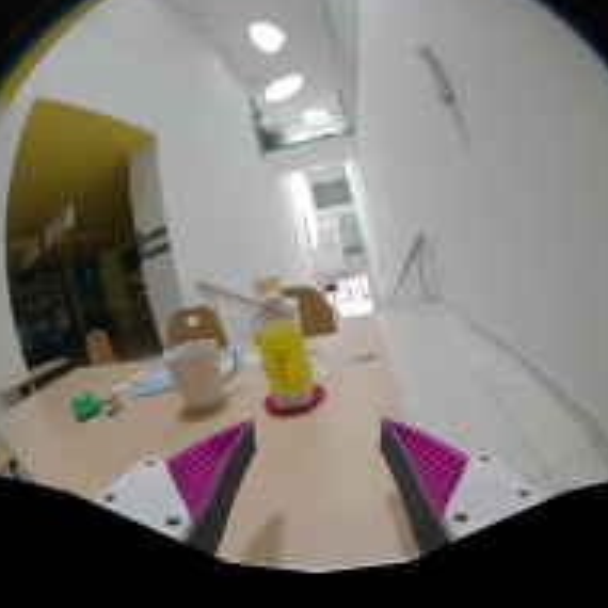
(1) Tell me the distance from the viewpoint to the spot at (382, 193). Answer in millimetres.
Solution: 4897 mm.
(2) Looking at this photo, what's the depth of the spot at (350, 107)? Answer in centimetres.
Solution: 499.9 cm.
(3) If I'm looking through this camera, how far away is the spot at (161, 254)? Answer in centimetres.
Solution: 331.7 cm.
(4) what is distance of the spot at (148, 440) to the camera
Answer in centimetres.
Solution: 33.8 cm.
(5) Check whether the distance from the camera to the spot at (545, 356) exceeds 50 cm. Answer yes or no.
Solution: Yes.
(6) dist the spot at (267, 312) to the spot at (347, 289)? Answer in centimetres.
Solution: 592.9 cm.
